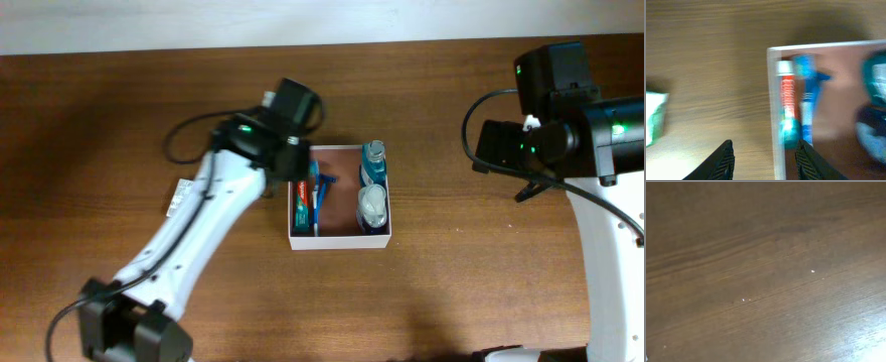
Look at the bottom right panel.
Tell me the distance between the camera and the spot at pixel x=851, y=244. Answer: Its depth is about 416 millimeters.
distance the spot at pixel x=669, y=278 and the spot at pixel x=664, y=221 Answer: It comes to 79 millimeters.
I'm checking: the spot at pixel x=669, y=278 further than 300 millimeters from the camera? Answer: yep
How far does the camera sit from the spot at pixel x=664, y=221? Answer: About 390 millimeters.
What's the camera's distance to the spot at pixel x=665, y=307? Answer: Looks like 393 millimeters.
How far from the camera would you say the spot at pixel x=829, y=226 is? Answer: About 413 millimeters from the camera.
What's the distance to the spot at pixel x=765, y=347 from the camera position? Answer: Close to 407 millimeters.
How far would I have to move to get from the spot at pixel x=665, y=307 to the spot at pixel x=765, y=347 in a straight line? Answer: Estimated: 151 millimeters.
